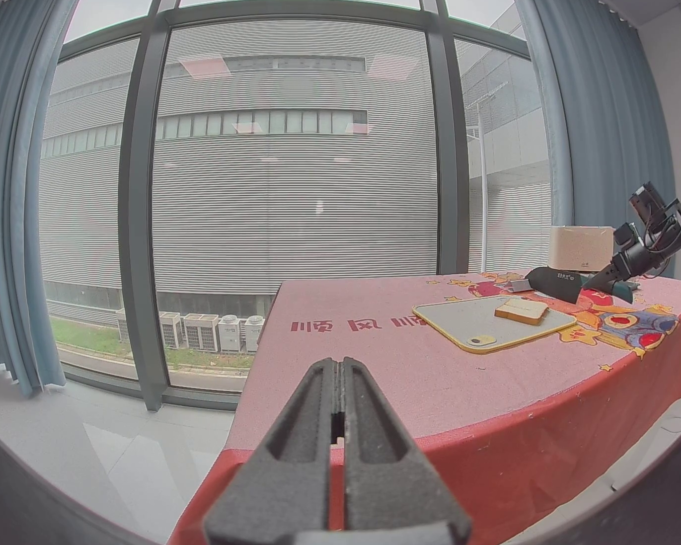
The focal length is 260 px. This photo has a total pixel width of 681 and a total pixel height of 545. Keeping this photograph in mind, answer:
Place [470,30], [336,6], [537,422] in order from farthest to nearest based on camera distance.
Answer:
[470,30]
[336,6]
[537,422]

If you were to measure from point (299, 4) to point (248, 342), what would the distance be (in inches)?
68.80

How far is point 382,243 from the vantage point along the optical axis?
121.7 cm

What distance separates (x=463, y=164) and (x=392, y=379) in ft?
3.490

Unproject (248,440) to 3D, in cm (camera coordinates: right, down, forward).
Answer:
(-7.2, 13.9, 18.8)

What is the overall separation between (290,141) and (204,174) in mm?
435

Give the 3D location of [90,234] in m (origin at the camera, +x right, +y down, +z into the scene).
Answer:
(-1.282, -0.143, 0.979)

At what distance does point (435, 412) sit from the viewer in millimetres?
223

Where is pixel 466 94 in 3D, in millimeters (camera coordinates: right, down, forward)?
(687, -917, 1090)

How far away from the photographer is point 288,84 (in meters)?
1.001

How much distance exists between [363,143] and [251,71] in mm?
660

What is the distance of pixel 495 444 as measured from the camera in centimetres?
18.7

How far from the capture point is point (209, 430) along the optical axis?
1.039 metres

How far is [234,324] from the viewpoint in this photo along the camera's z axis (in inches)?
47.85

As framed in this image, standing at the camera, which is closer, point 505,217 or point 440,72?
point 440,72

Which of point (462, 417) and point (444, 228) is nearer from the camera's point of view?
point (462, 417)

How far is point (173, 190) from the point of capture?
1.045 meters

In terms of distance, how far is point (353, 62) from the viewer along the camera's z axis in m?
1.010

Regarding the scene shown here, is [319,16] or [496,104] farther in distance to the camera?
[496,104]

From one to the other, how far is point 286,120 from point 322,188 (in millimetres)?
362

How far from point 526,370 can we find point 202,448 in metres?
1.215

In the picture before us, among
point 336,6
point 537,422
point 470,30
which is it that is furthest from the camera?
point 470,30

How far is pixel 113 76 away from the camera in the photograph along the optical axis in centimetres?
80.5
